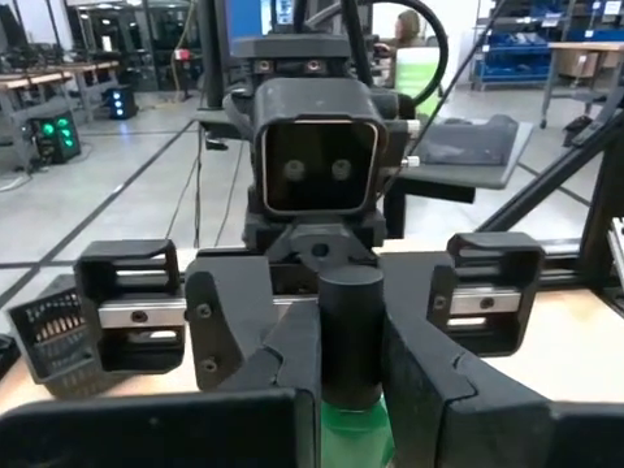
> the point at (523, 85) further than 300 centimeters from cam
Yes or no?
Yes.
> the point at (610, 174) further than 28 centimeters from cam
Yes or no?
Yes.
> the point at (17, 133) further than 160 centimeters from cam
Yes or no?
Yes.
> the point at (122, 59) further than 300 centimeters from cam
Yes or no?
Yes.
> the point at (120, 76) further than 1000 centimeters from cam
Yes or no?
No.
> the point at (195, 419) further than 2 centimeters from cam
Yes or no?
Yes.
